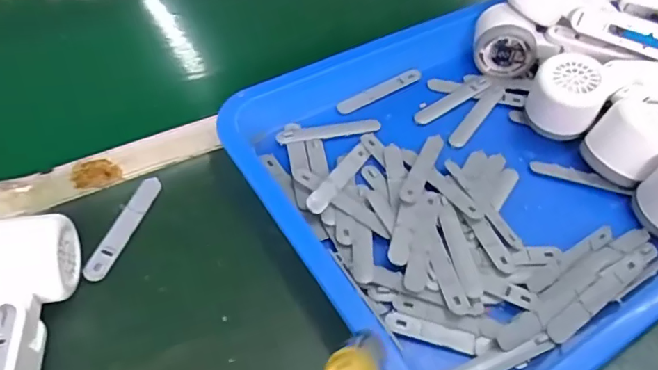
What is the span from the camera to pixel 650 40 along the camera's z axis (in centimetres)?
46.4

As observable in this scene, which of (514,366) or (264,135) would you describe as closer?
(514,366)

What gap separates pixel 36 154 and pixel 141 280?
336mm

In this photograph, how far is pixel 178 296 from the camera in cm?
37.6

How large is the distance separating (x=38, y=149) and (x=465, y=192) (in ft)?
1.63

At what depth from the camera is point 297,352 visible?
346 mm

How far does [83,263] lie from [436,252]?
0.836 ft

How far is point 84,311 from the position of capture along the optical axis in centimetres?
36.2

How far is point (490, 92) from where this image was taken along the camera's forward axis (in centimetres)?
51.2

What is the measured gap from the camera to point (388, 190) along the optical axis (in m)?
0.43

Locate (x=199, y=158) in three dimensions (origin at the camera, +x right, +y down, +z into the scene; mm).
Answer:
(-110, -23, 453)

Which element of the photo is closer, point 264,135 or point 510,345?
point 510,345

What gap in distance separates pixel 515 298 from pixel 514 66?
0.26 metres

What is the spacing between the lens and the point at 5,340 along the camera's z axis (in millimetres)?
305

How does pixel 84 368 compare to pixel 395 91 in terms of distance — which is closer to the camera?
pixel 84 368

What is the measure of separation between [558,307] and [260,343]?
0.20 m

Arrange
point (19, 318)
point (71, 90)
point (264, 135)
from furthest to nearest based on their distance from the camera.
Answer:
point (71, 90) → point (264, 135) → point (19, 318)

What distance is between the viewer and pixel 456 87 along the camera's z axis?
51.9cm

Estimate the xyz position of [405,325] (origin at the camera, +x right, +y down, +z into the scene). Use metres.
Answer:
(0.052, 0.095, 0.361)

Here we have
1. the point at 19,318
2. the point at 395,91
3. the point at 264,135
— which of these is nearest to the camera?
the point at 19,318

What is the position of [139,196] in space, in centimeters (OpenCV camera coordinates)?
(-15.1, 0.9, 42.3)

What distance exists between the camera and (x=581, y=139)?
45.7cm

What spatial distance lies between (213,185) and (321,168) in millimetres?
89
